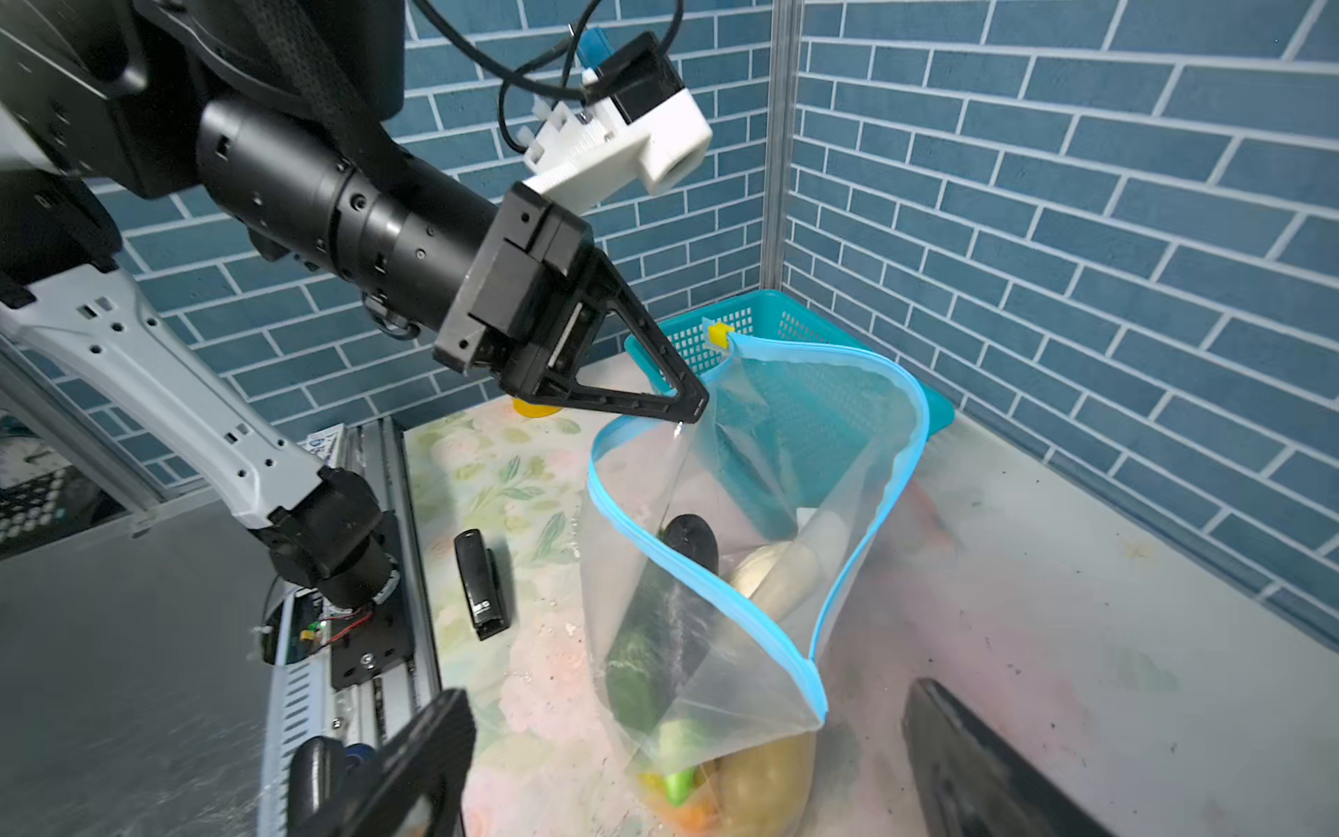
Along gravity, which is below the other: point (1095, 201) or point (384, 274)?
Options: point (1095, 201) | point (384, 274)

point (1095, 201)

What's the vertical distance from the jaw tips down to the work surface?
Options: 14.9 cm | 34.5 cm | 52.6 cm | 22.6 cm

34.5 cm

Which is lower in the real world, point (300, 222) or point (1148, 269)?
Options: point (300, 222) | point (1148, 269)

point (1148, 269)

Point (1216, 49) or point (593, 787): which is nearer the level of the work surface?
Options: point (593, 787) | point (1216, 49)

point (593, 787)

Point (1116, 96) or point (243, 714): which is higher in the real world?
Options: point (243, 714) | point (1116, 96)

point (1116, 96)

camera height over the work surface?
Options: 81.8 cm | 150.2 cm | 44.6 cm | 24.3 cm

44.6 cm

